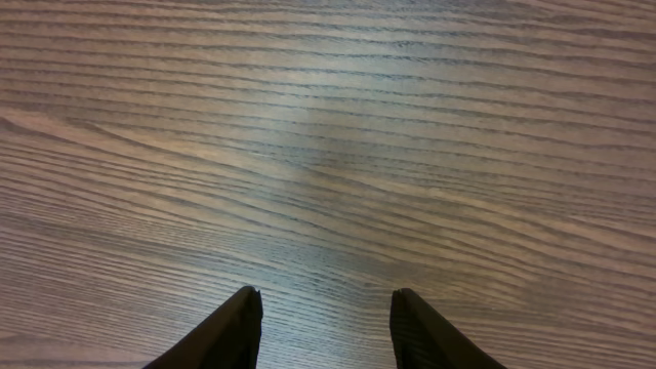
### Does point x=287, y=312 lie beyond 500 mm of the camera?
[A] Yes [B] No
B

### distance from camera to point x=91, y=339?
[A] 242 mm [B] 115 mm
A

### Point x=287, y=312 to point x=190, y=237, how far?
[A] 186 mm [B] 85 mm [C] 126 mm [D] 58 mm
B

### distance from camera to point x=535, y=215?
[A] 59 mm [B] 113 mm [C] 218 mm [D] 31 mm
C

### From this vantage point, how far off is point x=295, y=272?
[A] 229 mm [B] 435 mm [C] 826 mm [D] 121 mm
A

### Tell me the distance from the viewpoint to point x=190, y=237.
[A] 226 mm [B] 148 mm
A

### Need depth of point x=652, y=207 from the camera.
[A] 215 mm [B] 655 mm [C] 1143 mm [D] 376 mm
A

